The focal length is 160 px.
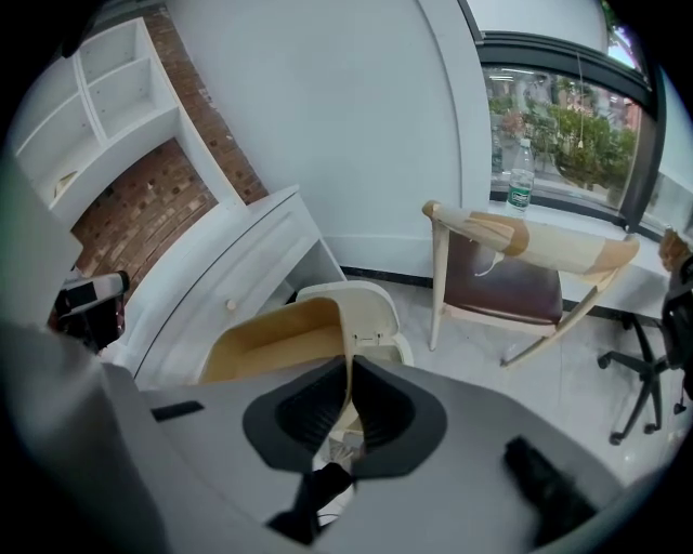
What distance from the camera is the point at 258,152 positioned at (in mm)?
717

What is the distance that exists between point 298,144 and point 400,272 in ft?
2.71

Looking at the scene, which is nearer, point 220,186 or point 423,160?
point 423,160

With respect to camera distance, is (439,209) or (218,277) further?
(218,277)

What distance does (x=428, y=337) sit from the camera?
27.04 inches

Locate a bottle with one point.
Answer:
(521, 187)

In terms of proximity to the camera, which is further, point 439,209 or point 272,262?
point 272,262

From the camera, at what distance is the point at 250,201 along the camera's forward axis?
86.6cm

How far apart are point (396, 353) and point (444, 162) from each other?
58.7 cm

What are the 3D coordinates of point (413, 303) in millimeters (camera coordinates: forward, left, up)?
(842, -346, -152)

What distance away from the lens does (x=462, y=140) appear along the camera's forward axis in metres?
0.33

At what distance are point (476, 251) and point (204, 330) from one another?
2.398 ft

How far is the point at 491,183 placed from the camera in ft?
1.24

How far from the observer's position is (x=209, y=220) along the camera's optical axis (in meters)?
0.63

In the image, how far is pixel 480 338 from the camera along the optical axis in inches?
22.60

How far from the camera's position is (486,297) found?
33.6cm

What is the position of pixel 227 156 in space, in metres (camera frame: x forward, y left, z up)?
(0.687, 0.693, 0.683)

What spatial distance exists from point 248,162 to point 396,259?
1.06 meters
